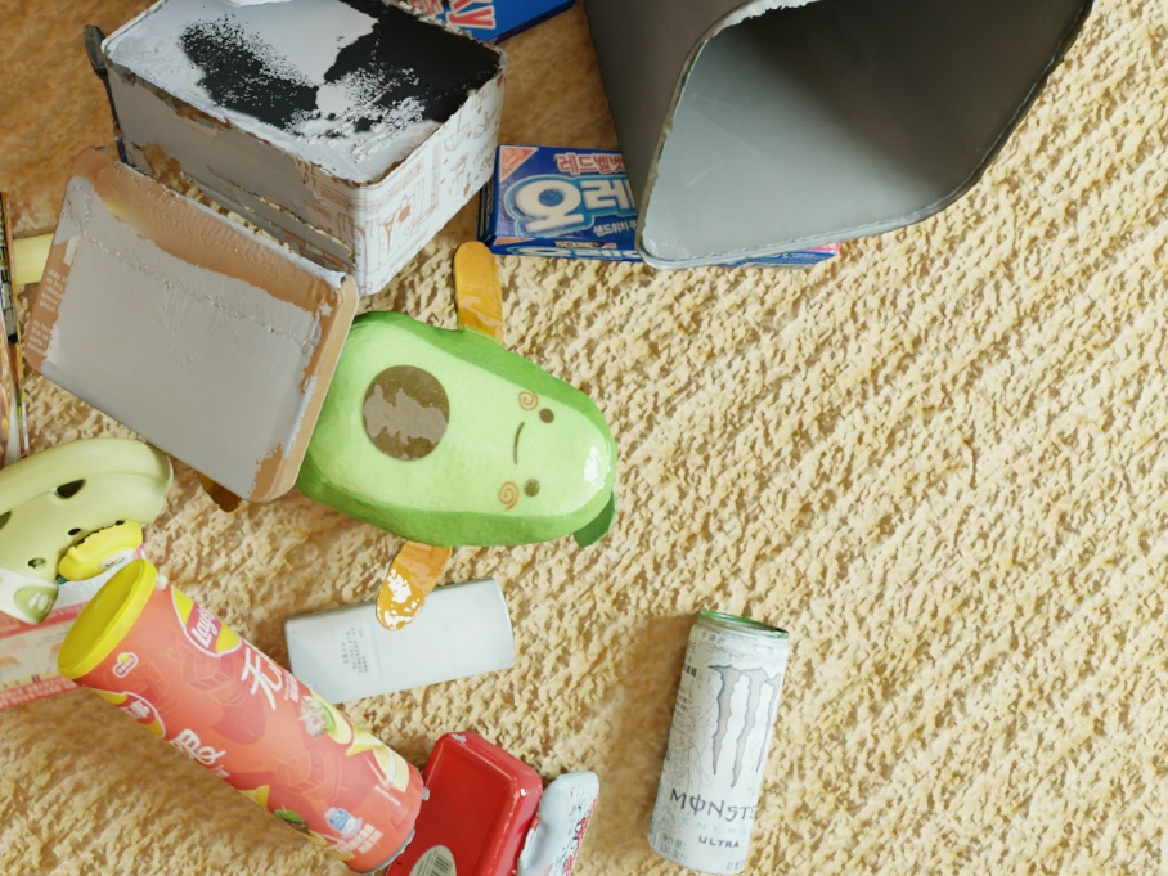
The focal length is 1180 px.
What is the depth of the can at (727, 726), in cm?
70.7
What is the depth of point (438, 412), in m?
0.630
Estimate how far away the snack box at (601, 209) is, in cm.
70.0
